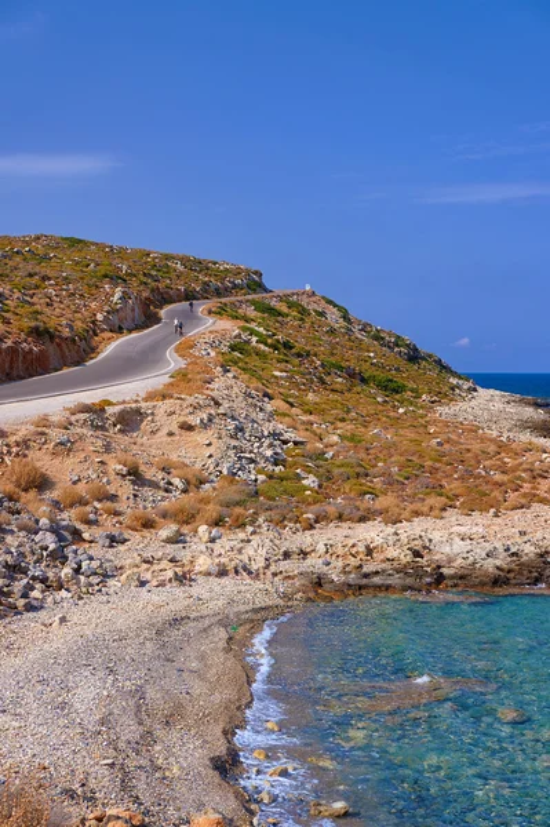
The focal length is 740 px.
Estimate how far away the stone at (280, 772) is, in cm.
981.2
